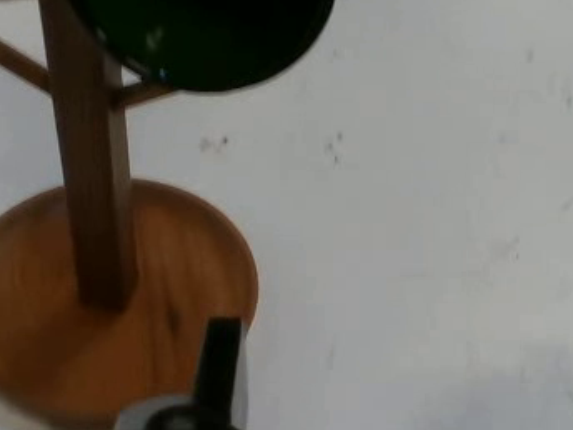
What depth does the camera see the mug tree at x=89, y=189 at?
433 mm

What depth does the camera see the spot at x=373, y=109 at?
630 mm

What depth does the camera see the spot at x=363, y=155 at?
599 mm

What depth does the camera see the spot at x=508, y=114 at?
629 mm

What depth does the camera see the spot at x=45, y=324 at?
486 mm

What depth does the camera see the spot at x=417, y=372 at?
491 mm

